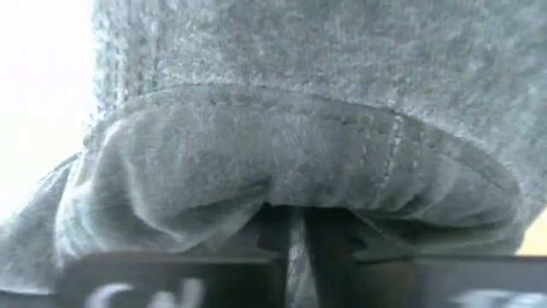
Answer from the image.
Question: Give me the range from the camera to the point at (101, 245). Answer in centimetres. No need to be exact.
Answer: About 9 centimetres from the camera.

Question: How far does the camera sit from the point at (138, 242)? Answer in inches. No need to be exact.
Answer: Close to 3 inches.

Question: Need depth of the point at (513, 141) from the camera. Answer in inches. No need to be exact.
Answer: Maybe 3 inches.

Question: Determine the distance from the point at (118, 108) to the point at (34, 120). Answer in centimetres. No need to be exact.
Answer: Estimated: 3 centimetres.

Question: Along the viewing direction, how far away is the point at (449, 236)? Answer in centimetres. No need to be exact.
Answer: It's 9 centimetres away.

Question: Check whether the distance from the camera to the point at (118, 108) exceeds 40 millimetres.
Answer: Yes

